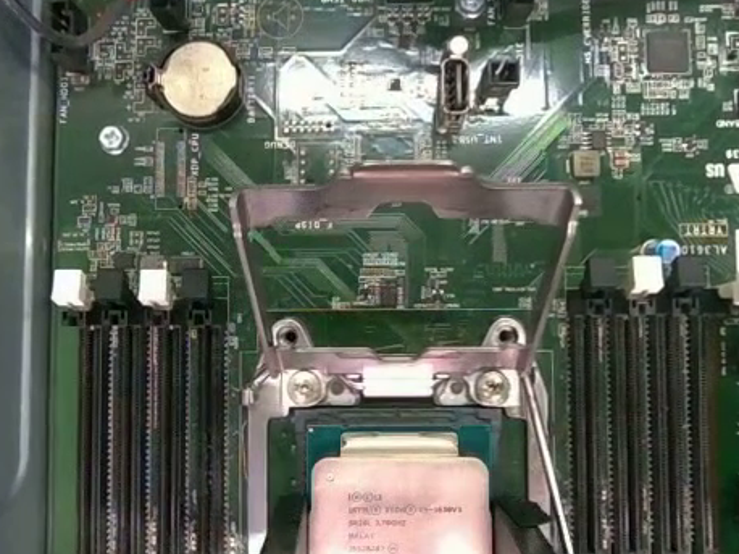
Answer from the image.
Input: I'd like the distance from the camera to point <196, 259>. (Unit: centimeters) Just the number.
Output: 16.7
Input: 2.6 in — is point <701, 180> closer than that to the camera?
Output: No.
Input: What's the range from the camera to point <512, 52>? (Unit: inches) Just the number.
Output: 6.7
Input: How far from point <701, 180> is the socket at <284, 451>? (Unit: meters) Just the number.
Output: 0.128
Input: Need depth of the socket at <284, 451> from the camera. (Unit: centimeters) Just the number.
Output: 16.1
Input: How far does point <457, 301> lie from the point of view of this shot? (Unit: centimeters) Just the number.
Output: 16.5
